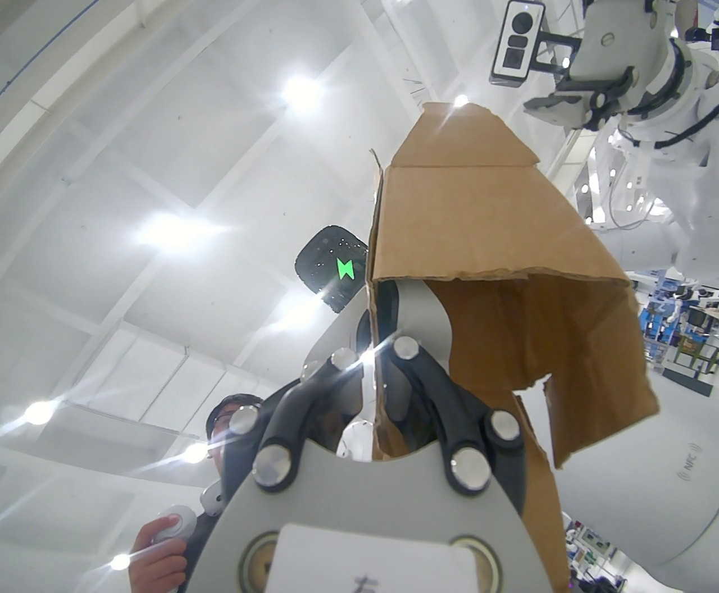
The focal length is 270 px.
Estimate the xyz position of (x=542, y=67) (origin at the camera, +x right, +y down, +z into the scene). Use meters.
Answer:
(0.158, -0.201, 0.241)

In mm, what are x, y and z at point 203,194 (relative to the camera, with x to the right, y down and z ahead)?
(-1960, -1060, 3055)

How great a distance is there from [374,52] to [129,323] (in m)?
4.59

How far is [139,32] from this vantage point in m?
2.17

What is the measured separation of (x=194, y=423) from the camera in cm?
408.2

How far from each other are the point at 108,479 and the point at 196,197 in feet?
14.46

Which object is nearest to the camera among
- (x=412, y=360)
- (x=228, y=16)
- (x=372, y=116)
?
(x=412, y=360)

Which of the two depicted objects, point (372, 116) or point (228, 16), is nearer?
point (228, 16)

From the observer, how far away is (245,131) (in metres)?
2.97

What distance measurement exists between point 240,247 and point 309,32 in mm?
2575

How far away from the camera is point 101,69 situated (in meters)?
2.15

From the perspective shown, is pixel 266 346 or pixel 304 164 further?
pixel 266 346

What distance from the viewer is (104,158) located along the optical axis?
2.60 m

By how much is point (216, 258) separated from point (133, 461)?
346.9cm

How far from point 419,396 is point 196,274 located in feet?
13.04

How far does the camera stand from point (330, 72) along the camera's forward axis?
3.05 meters

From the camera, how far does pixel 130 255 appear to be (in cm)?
304.1

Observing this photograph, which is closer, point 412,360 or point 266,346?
point 412,360

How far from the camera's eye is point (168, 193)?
2.91 metres

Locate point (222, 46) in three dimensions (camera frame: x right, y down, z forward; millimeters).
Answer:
(-1540, -2442, 2581)

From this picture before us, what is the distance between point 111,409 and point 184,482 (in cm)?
162.6

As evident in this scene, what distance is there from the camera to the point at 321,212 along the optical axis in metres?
3.64

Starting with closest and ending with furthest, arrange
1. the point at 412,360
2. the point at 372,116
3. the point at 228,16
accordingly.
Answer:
the point at 412,360
the point at 228,16
the point at 372,116
